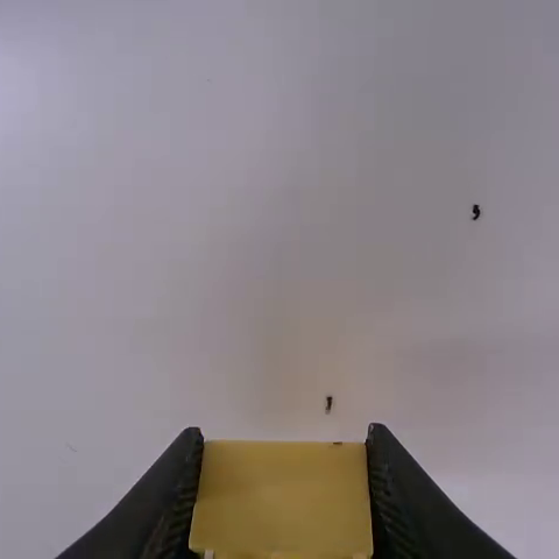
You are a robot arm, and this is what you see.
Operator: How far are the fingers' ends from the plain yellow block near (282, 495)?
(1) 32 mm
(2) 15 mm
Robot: 2
